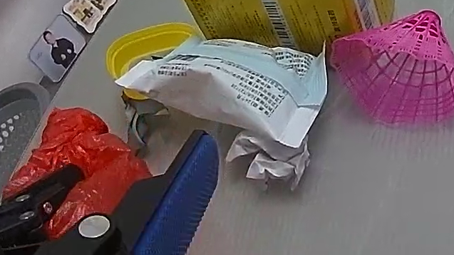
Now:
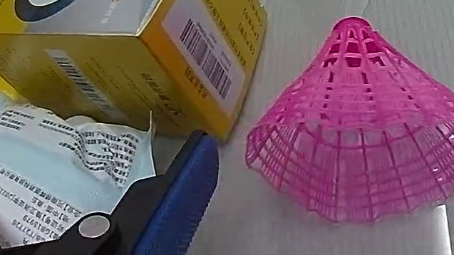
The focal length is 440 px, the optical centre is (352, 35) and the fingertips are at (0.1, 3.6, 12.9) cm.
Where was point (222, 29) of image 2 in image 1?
out of view
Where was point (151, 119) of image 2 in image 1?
[324, 45]
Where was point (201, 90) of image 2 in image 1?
[360, 26]
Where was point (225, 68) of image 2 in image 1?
[372, 20]
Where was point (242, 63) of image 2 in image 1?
[379, 22]
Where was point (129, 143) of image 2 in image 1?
[306, 60]
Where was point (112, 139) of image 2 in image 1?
[295, 56]
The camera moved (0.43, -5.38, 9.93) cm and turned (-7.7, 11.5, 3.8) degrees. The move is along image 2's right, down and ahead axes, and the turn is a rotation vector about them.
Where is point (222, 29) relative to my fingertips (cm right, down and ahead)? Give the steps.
Same point in image 1: out of view, so can't triangulate
Estimated depth ~ 15.0 cm
Right of the camera ~ -4.6 cm
Down from the camera ~ -0.2 cm
From the fingertips = (right, down, depth) - fingertips = (-4.6, -0.2, 15.0) - (0.1, 3.6, 12.9) = (-4.7, -3.8, 2.1) cm
If I closed now, would that point be between the fingertips? no
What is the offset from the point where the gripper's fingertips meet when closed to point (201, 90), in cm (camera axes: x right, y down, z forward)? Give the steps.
Same point in image 1: (360, 26)
Lens distortion: small
Corrected for the turn = (360, 26) rotated by (7.7, -11.5, -3.8) degrees = (268, -32)
Parallax in y = -32 - 90 = -122 px
Pixels from centre = -32 - 35 = -67 px
Depth = (focal length * move down - pixels from centre * move ahead) / parallax = (440 * (-5.38) - (-67) * 9.93) / (-122) = (-2367.2 - (-665.31)) / (-122) = -1701.89 / (-122) = 13.9 cm
Right of the camera ~ -5.0 cm
Down from the camera ~ 1.8 cm
From the fingertips = (right, down, depth) - fingertips = (-5.0, 1.8, 13.9) - (0.1, 3.6, 12.9) = (-5.1, -1.8, 1.0) cm
If I closed now, would that point be between the fingertips? no
